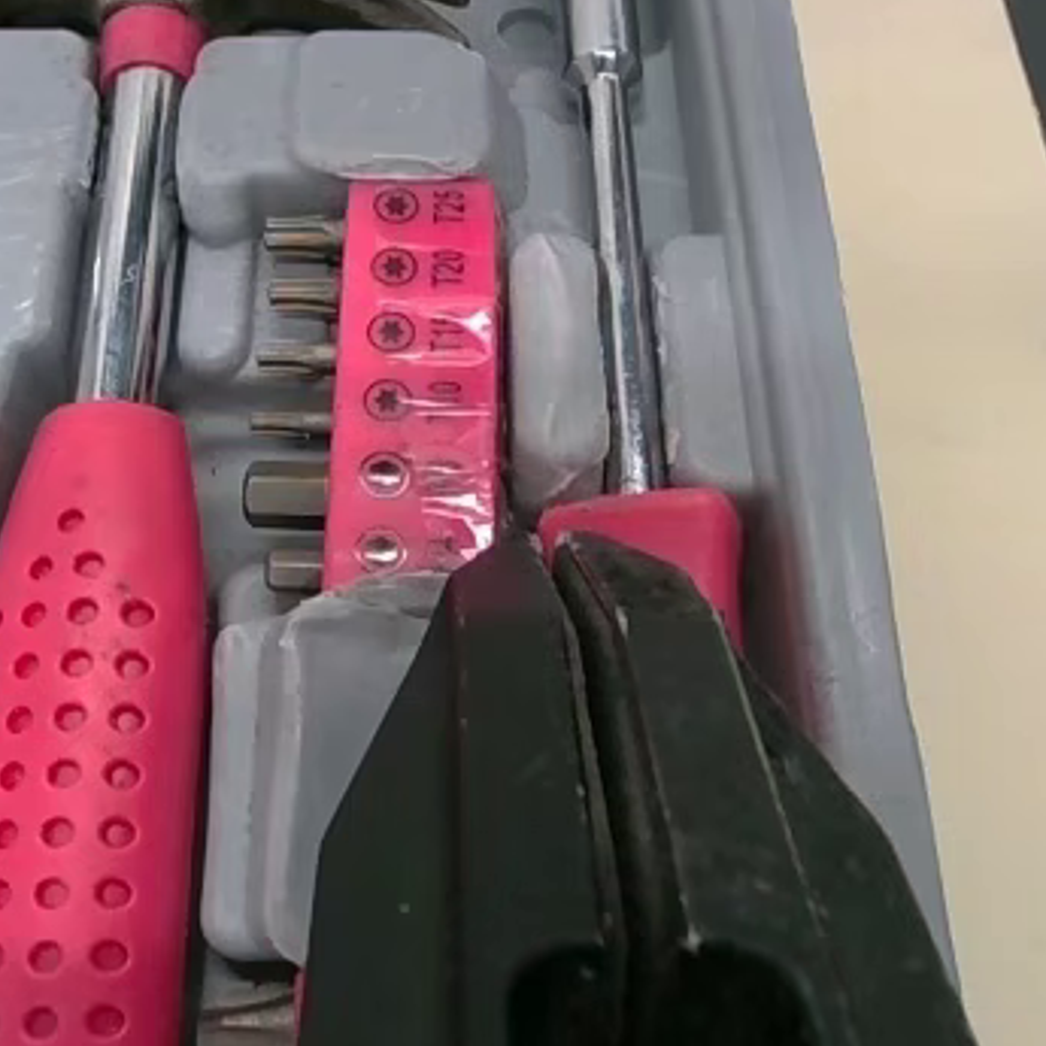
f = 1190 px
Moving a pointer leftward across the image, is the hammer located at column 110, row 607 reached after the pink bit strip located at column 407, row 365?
Yes.

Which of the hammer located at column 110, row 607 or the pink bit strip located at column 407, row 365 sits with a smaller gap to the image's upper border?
The pink bit strip.

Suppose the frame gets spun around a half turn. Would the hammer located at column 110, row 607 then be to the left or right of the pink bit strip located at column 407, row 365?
Right.

